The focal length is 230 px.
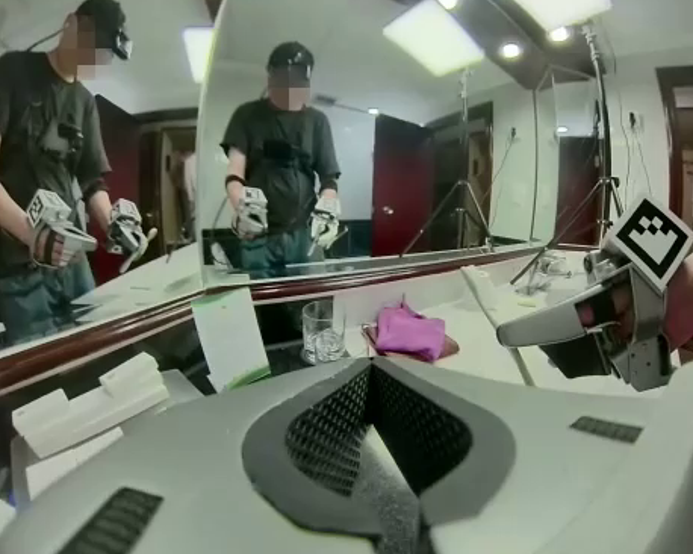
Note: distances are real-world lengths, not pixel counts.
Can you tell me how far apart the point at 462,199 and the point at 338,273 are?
0.839m

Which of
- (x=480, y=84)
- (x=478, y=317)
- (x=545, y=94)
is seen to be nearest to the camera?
(x=478, y=317)

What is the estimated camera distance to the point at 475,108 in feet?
4.635

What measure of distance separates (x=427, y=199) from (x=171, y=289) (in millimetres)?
2217

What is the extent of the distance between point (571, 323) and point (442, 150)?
2.296 m

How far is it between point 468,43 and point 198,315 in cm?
130.5

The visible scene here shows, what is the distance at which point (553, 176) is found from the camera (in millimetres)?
1053

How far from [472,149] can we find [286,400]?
213.7cm

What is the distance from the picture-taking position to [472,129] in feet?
4.938

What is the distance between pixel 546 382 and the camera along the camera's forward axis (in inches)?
11.77

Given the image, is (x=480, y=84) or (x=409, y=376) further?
(x=480, y=84)

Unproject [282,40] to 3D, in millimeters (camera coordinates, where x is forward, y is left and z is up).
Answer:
(1029, 480, 1556)

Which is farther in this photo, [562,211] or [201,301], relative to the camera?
[562,211]

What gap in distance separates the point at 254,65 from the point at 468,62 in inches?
60.55

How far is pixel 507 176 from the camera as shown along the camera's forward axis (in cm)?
133.0

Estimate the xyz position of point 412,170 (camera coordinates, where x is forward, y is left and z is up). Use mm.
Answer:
(1948, -619, 1009)

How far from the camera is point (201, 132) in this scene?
296mm

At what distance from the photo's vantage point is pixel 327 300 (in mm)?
463

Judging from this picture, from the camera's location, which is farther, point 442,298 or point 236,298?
point 442,298

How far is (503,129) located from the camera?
126.1 cm

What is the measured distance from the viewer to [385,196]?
1.914 metres

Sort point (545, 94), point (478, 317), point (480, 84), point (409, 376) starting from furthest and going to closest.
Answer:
point (480, 84) > point (545, 94) > point (478, 317) > point (409, 376)

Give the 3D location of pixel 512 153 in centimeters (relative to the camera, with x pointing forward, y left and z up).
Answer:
(125.6, -120.6, 87.5)
